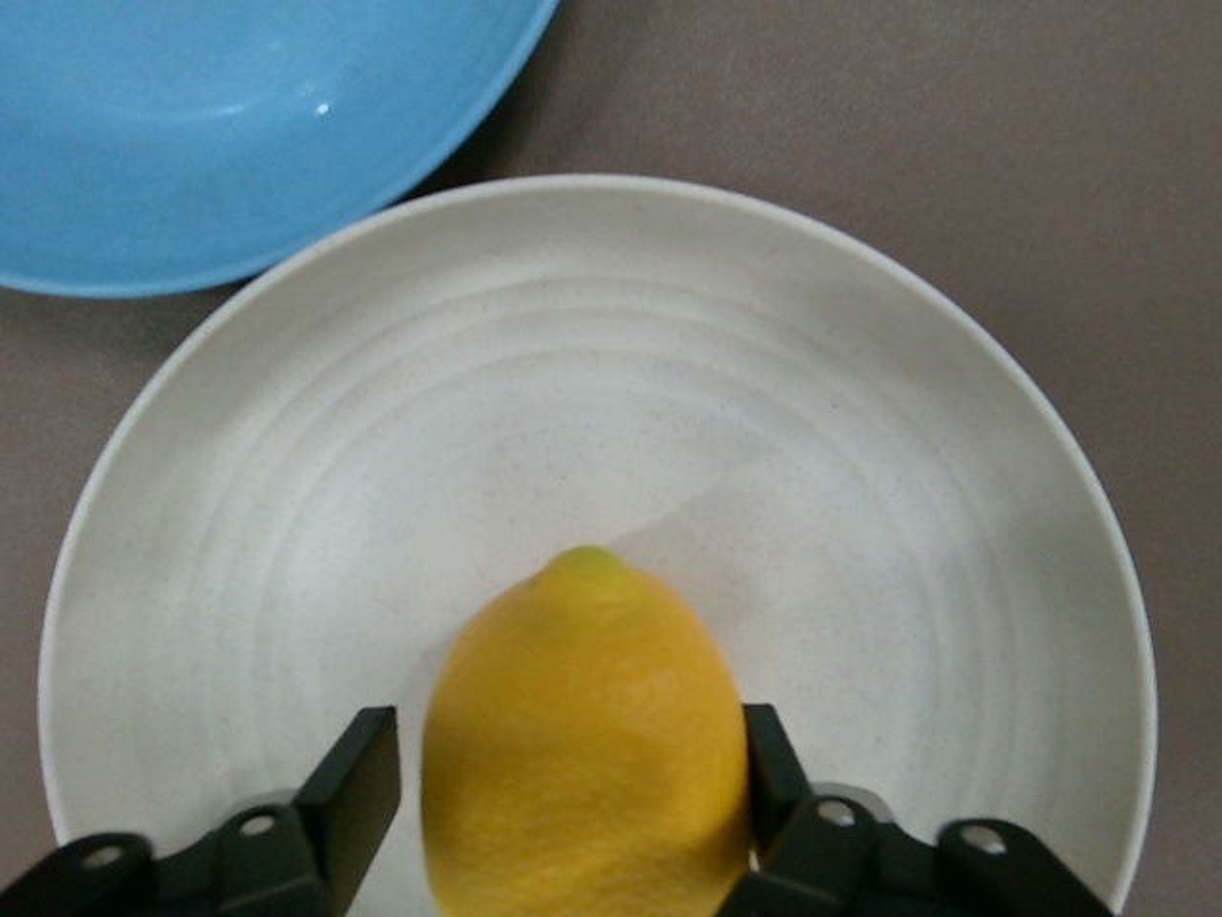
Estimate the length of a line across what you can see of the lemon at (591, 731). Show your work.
Real size ≈ 5.8 cm
Endpoints: (424, 731), (743, 731)
Size in the image = 743 − 424 = 319 px
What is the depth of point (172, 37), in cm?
15.2
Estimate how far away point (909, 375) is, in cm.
15.0
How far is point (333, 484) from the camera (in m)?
0.166
